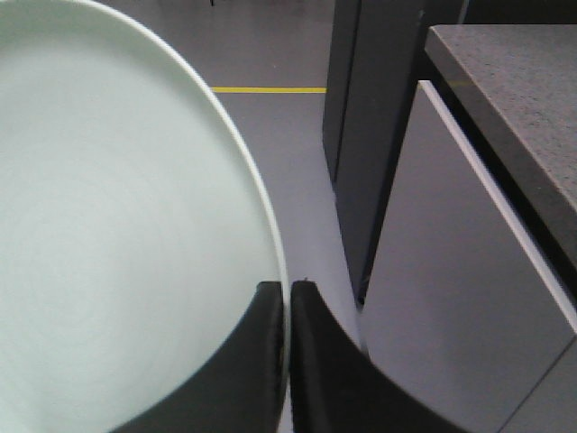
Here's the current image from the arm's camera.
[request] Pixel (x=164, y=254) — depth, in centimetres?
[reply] 14.5
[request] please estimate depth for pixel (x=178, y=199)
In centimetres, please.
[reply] 14.2
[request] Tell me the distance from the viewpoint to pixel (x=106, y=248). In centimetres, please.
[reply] 15.0
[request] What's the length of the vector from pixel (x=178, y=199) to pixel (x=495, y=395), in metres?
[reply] 0.504
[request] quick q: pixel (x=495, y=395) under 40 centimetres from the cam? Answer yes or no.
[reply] No
